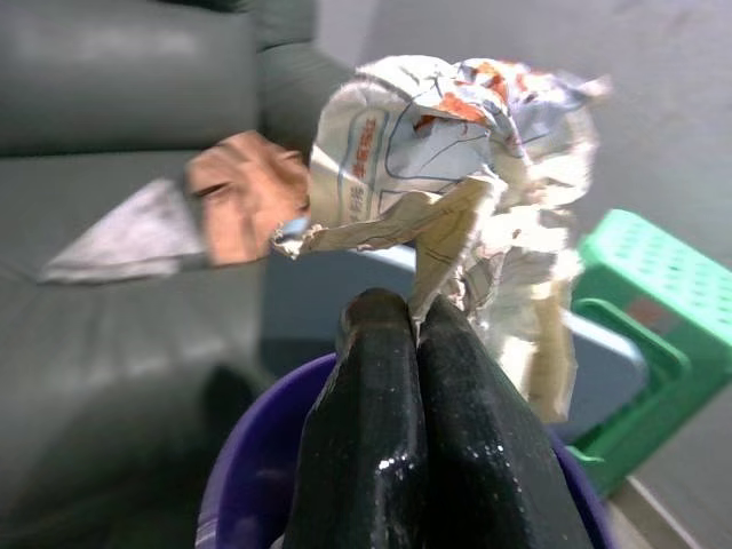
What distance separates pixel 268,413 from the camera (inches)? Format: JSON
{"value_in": 13.5}
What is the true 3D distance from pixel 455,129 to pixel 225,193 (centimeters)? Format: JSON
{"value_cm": 69.7}
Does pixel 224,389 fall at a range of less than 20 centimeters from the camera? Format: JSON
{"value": false}
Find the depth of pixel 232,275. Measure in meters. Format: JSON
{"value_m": 0.652}
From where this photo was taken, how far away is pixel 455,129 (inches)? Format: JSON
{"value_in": 4.6}
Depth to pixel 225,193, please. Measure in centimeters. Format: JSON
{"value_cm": 75.9}
